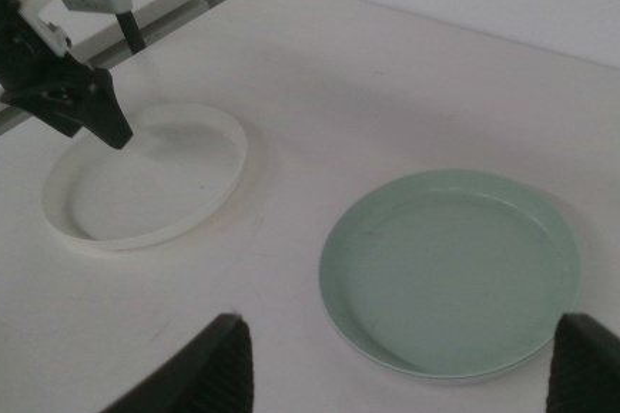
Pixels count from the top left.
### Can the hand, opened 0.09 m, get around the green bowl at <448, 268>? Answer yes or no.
No.

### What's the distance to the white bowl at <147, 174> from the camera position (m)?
0.614

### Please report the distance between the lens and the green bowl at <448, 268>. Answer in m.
0.478

